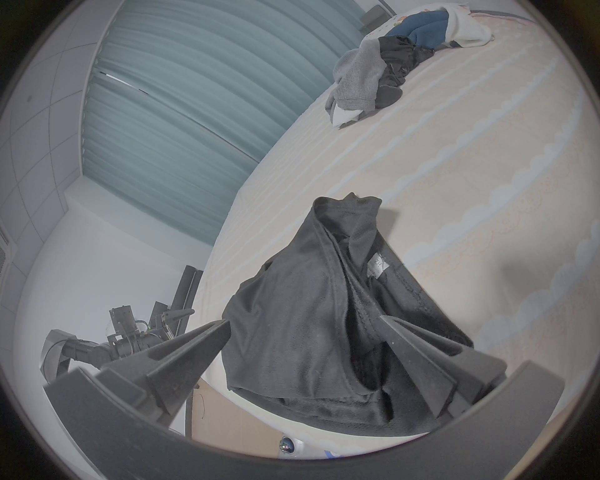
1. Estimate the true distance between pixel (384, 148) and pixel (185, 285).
251.4 centimetres
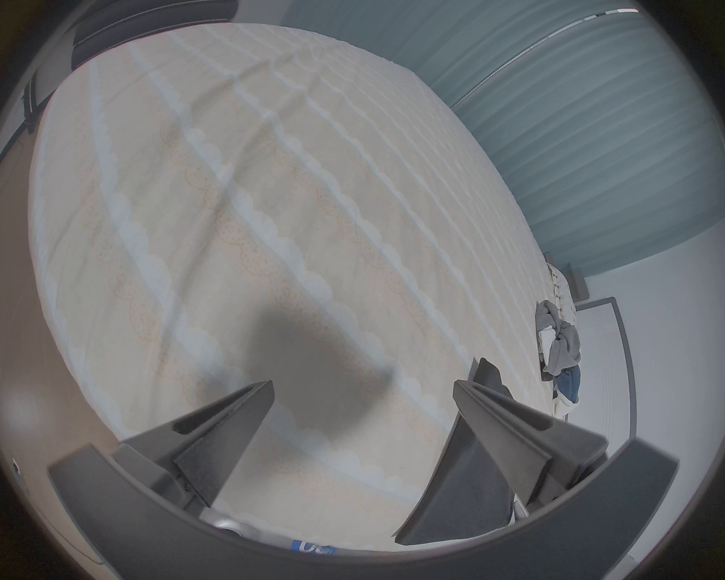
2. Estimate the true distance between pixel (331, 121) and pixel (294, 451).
31.2 centimetres
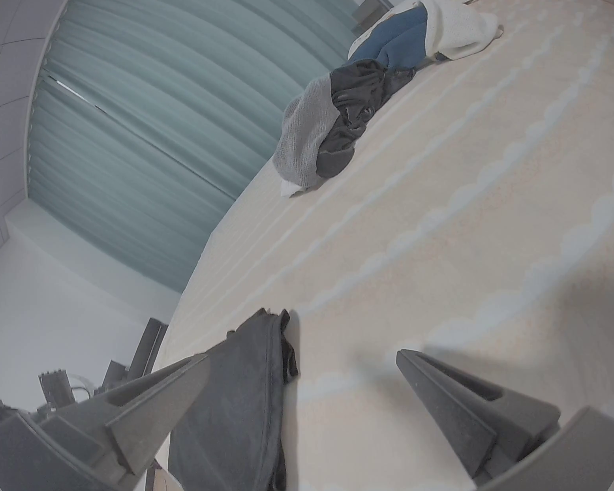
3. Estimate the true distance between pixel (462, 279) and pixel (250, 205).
76.5 centimetres
